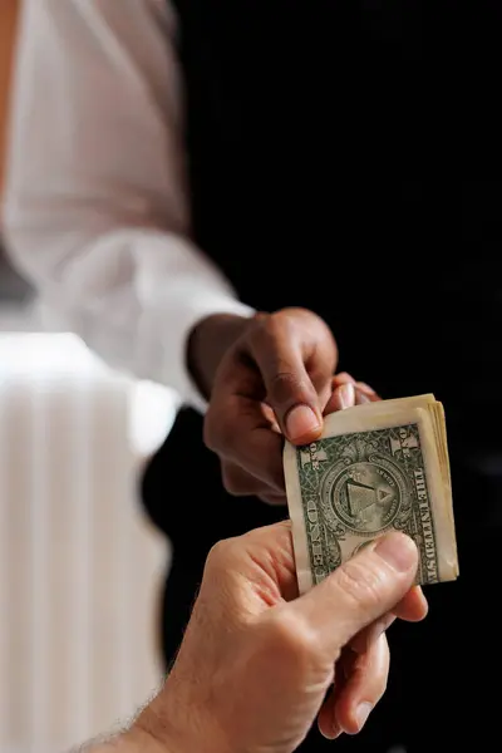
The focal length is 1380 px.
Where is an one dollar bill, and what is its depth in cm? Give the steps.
Position in the image: (374, 488)
Opposite edges: (296, 554), (444, 426)
Apparent span = √((444 − 296)² + (554 − 426)²) = 196 px
Actual span ≈ 8.6 cm
Depth = focal length × actual span ÷ apparent span = 1380 × 8.6 ÷ 196 = 60.6 cm
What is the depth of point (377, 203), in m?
0.79
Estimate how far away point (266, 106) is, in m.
0.84
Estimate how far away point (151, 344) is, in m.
0.86
